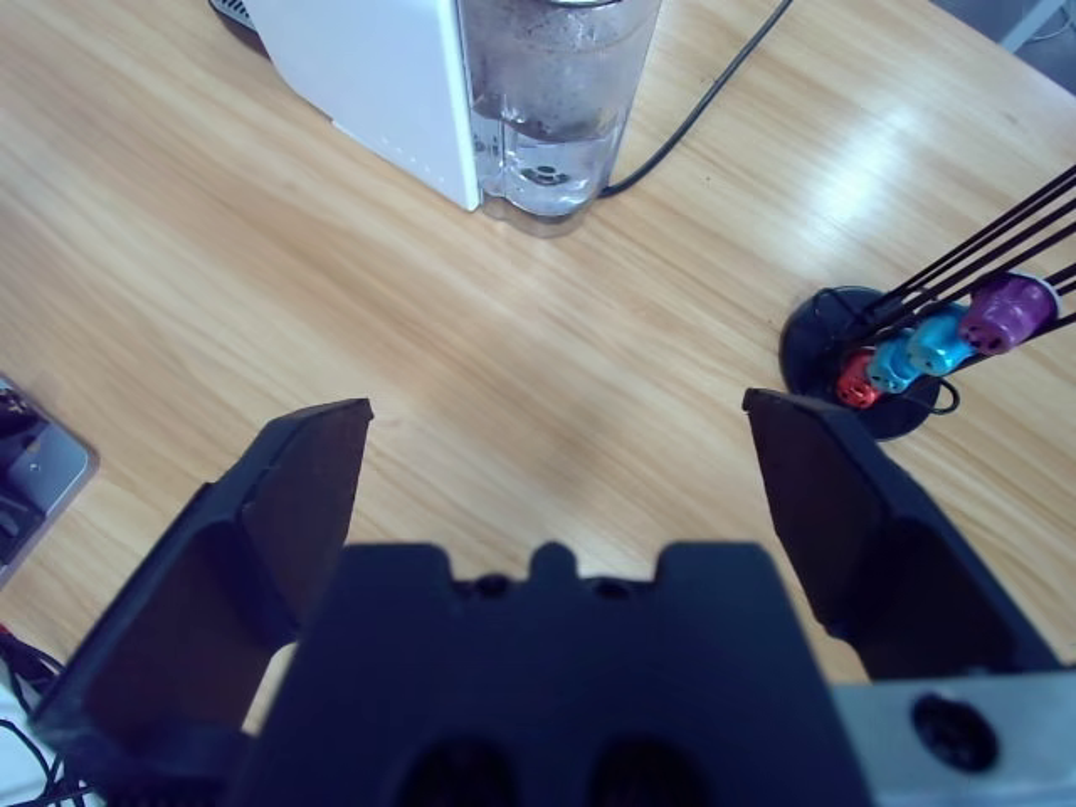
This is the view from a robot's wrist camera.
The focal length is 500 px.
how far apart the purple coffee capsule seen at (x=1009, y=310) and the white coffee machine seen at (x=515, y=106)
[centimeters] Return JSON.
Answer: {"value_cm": 25}
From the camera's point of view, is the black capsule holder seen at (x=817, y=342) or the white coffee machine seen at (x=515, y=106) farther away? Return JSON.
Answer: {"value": "black capsule holder"}
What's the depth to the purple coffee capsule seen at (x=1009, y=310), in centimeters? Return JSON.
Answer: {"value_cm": 21}
